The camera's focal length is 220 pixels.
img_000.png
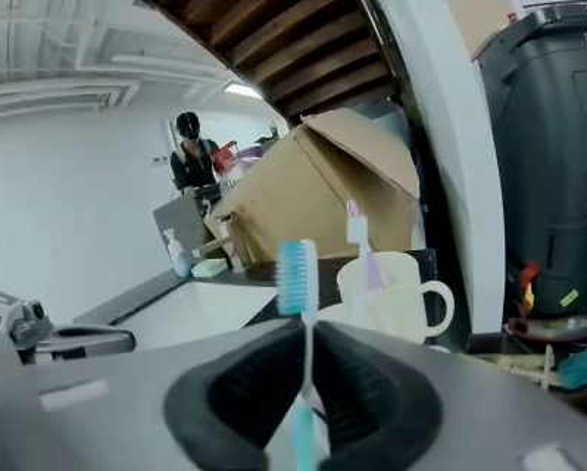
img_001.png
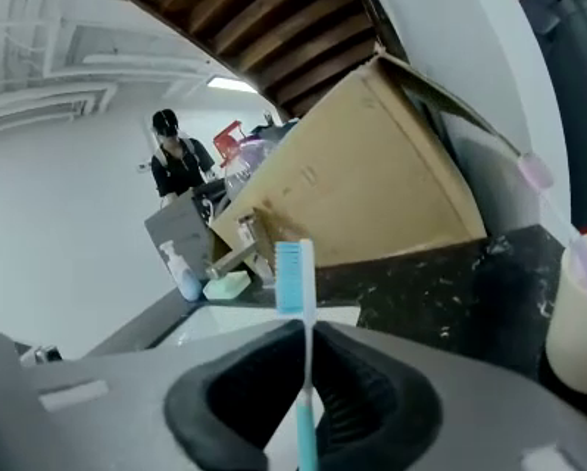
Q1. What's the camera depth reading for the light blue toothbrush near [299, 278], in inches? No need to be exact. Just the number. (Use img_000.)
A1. 4

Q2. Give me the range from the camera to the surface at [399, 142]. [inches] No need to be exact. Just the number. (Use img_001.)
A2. 10

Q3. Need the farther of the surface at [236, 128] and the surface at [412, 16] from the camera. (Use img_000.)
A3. surface at [236, 128]

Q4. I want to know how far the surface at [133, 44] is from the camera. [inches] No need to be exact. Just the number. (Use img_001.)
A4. 53

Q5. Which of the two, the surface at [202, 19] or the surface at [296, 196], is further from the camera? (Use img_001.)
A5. surface at [202, 19]

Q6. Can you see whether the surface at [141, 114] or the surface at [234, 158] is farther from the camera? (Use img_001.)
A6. surface at [141, 114]

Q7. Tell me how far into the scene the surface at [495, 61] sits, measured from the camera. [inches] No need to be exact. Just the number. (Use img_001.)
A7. 12

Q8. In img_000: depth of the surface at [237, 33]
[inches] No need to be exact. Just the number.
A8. 53

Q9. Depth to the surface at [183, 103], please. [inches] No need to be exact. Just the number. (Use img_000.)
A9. 100

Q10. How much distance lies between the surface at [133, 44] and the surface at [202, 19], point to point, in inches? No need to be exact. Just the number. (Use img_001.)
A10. 33

